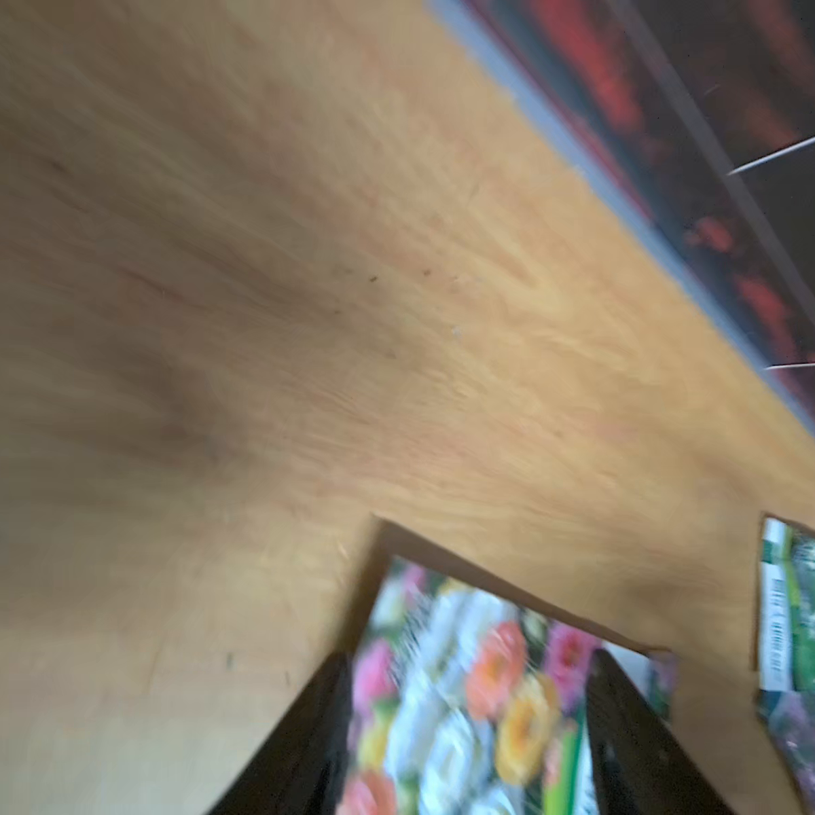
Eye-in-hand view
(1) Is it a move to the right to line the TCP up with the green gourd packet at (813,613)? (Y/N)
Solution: Y
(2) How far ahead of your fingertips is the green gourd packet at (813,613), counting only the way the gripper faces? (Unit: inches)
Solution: Moving straight along its axis, the tool tip reaches the level of the green gourd packet at (813,613) after 8.6 in.
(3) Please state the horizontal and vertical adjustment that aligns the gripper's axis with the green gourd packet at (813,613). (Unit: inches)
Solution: The in-plane displacement from the gripper axis to the green gourd packet at (813,613) amounts to 12.1 in to the right and 9.3 in down.
